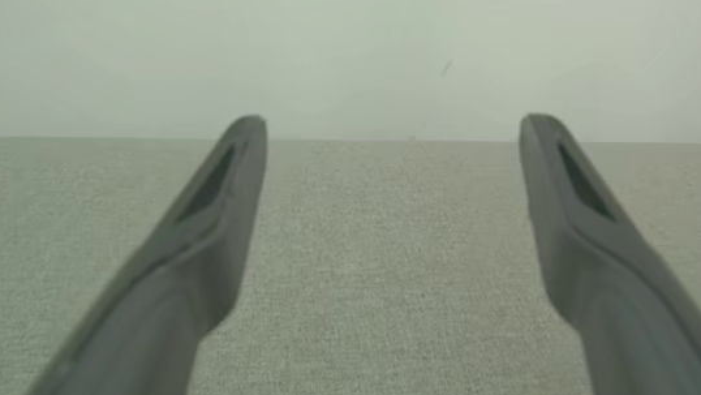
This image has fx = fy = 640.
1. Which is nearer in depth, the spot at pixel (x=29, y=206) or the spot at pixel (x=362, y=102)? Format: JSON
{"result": "spot at pixel (x=29, y=206)"}
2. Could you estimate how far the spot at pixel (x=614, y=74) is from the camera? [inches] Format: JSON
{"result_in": 26.4}
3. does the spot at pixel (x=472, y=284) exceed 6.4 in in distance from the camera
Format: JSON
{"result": true}
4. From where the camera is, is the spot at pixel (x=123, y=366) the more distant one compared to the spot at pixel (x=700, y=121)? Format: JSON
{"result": false}
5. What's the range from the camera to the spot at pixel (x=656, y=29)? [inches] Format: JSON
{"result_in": 25.5}
